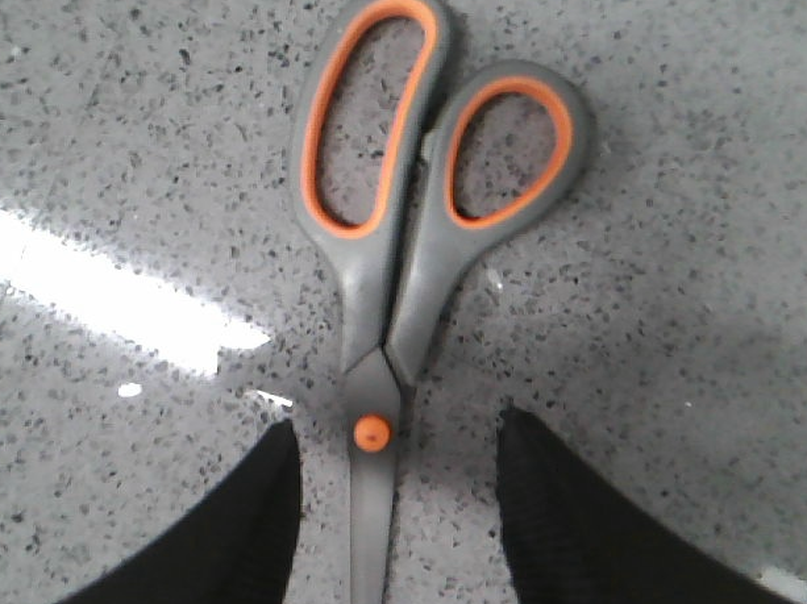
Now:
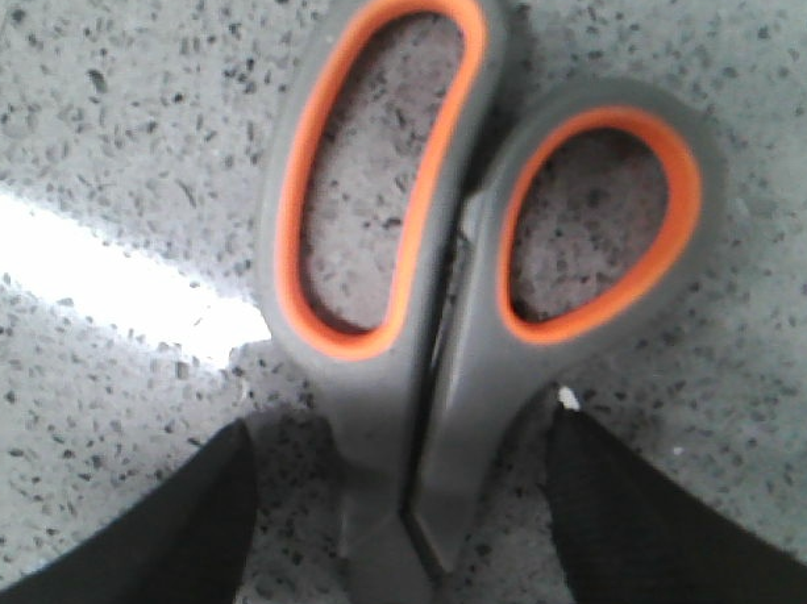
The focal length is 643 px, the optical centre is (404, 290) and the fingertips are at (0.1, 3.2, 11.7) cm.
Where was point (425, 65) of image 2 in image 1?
[400, 51]
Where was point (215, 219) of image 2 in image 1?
[259, 149]
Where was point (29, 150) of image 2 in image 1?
[138, 101]
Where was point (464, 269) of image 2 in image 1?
[423, 183]
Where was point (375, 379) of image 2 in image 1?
[365, 251]
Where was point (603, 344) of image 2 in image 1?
[512, 229]
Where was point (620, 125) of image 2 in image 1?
[524, 90]
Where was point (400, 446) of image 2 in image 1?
[381, 298]
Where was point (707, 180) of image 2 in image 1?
[580, 127]
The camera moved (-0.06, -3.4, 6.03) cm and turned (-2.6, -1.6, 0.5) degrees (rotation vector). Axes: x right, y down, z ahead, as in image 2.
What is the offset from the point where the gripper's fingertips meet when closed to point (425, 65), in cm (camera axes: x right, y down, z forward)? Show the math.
Same point in image 1: (400, 51)
Lens distortion: small
Corrected for the turn = (400, 51) rotated by (2.6, 1.6, -0.5) degrees = (416, 17)
Disparity in y = 17 − 65 = -48 px
Pixels from centre = 17 − 290 = -273 px
Depth = (focal length × move down − pixels from centre × move ahead) ÷ disparity = (643 × (-3.4) − (-273) × 6.03) ÷ (-48) = (-2186.2 − (-1646.19)) ÷ (-48) = -540.01 ÷ (-48) = 11.3 cm
Right of the camera = (x − centre x) × depth ÷ focal length = (425 − 404) × 11.3 ÷ 643 = 0.4 cm
Down from the camera = (y − centre y) × depth ÷ focal length = (65 − 290) × 11.3 ÷ 643 = -4.0 cm
From the fingertips = (right, down, depth) − fingertips = (0.4, -4.0, 11.3) − (0.1, 3.2, 11.7) = (0.3, -7.2, -0.4) cm
If I closed now, would that point be between the fingertips? no
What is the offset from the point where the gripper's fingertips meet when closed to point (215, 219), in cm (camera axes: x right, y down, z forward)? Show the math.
Same point in image 1: (259, 149)
Lens distortion: small
Corrected for the turn = (259, 149) rotated by (2.6, 1.6, -0.5) degrees = (275, 120)
Disparity in y = 120 − 219 = -99 px
Pixels from centre = 120 − 290 = -170 px
Depth = (focal length × move down − pixels from centre × move ahead) ÷ disparity = (643 × (-3.4) − (-170) × 6.03) ÷ (-99) = (-2186.2 − (-1025.1)) ÷ (-99) = -1161.1 ÷ (-99) = 11.7 cm
Right of the camera = (x − centre x) × depth ÷ focal length = (215 − 404) × 11.7 ÷ 643 = -3.4 cm
Down from the camera = (y − centre y) × depth ÷ focal length = (219 − 290) × 11.7 ÷ 643 = -1.3 cm
From the fingertips = (right, down, depth) − fingertips = (-3.4, -1.3, 11.7) − (0.1, 3.2, 11.7) = (-3.5, -4.5, 0.0) cm
If I closed now, would that point be between the fingertips? no
